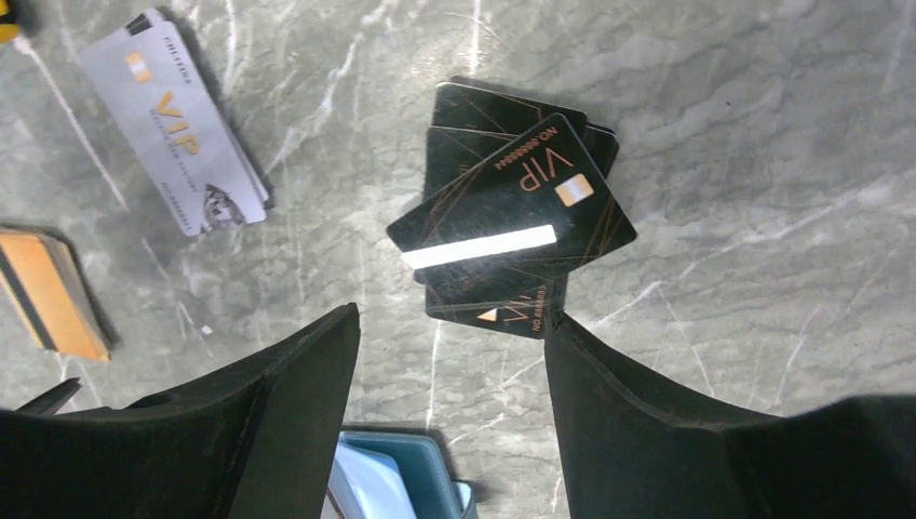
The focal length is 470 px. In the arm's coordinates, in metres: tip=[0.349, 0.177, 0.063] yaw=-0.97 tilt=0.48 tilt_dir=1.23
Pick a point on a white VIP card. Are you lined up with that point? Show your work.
White VIP card: pixel (138, 65)
Spot straight below the gripper: (483, 258)
Gap right in the picture ≈ -0.150 m
Gap up in the picture ≈ 0.066 m
Picture right, in the arm's axes = (cos(yaw), sin(yaw)) = (cos(-0.97), sin(-0.97)) = (0.565, -0.825)
Picture up, in the arm's axes = (-sin(yaw), cos(yaw)) = (0.825, 0.565)
Move = gap right × picture right + gap up × picture up = -0.150 × (0.565, -0.825) + 0.066 × (0.825, 0.565) = (-0.030, 0.161) m
Target = tip + move = (0.349, 0.177) + (-0.030, 0.161) = (0.319, 0.338) m
Distance to move = √((-0.030)² + 0.161²) = 0.164 m
Lined up (within 0.02 m)? 0.164 ≥ 0.02, so no
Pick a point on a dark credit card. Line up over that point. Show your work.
Dark credit card: pixel (526, 218)
Spot straight below the gripper: (483, 258)
Gap right in the picture ≈ 0.016 m
Gap up in the picture ≈ 0.018 m
Picture right, in the arm's axes = (cos(yaw), sin(yaw)) = (cos(-0.97), sin(-0.97)) = (0.565, -0.825)
Picture up, in the arm's axes = (-sin(yaw), cos(yaw)) = (0.825, 0.565)
Move = gap right × picture right + gap up × picture up = 0.016 × (0.565, -0.825) + 0.018 × (0.825, 0.565) = (0.024, -0.003) m
Target = tip + move = (0.349, 0.177) + (0.024, -0.003) = (0.373, 0.174) m
Distance to move = √(0.024² + (-0.003)²) = 0.024 m
Lined up before moving (within 0.02 m)? 0.024 ≥ 0.02, so no
